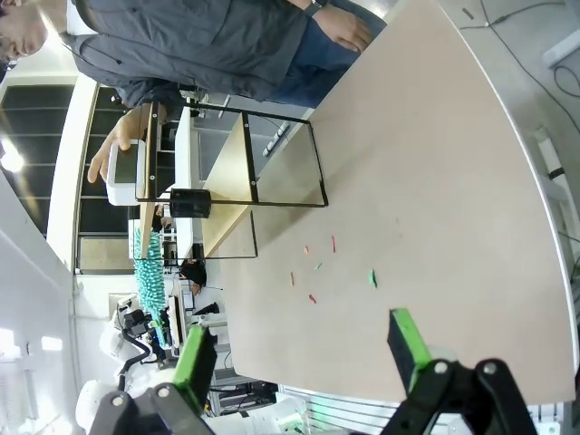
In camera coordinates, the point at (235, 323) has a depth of 1.186 m.
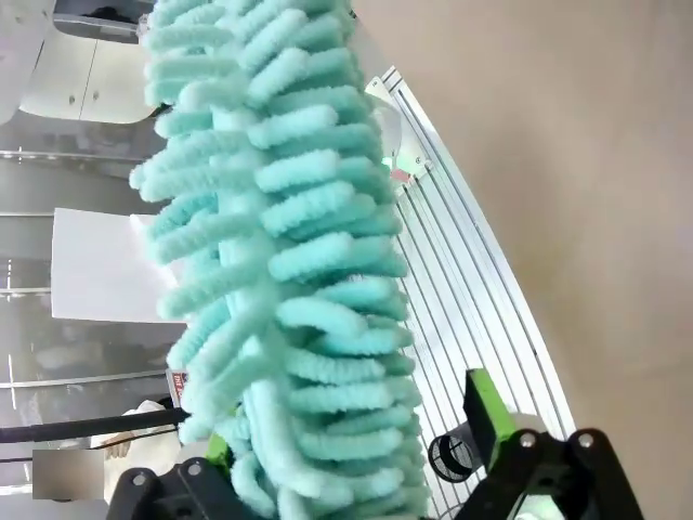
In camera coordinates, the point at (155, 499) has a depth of 0.084 m.
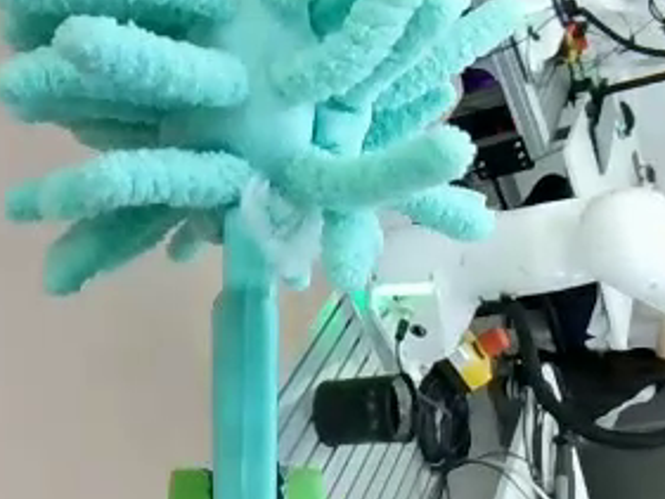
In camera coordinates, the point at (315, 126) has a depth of 0.119 m.
